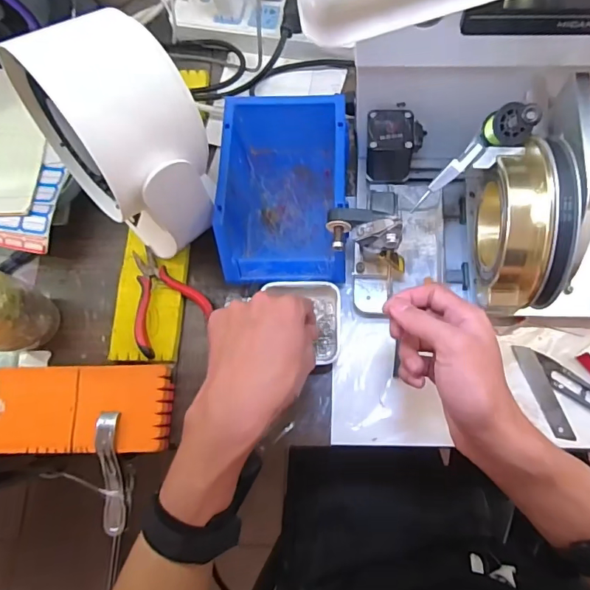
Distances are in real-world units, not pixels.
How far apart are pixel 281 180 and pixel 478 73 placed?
0.225 metres

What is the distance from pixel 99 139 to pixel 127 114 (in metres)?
0.027

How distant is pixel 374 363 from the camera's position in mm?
455

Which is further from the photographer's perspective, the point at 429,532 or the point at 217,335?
the point at 429,532

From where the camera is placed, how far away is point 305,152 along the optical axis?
53.0 cm

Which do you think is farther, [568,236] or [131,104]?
[131,104]

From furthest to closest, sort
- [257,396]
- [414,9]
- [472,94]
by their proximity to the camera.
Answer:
[472,94] → [257,396] → [414,9]

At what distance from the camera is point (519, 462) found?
269 mm

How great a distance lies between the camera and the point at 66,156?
0.468 metres

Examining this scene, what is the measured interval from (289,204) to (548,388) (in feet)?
1.070

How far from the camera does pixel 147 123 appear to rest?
0.365 meters

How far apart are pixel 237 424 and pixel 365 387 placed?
0.172 meters

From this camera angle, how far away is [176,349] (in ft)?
1.625

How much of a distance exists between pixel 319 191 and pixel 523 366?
288 mm

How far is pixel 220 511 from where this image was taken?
1.076 ft

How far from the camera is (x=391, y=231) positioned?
343 millimetres

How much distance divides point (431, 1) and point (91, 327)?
48.9 cm

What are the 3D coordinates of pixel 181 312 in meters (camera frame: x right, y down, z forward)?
(-0.117, 0.019, 0.507)

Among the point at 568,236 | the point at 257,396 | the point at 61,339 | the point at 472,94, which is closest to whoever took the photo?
the point at 568,236

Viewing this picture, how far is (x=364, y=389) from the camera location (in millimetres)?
452

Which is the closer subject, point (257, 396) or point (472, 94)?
point (257, 396)

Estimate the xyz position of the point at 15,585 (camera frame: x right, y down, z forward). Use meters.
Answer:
(-0.679, 0.716, 1.209)

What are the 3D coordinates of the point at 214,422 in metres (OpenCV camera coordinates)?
(-0.052, 0.086, 0.315)
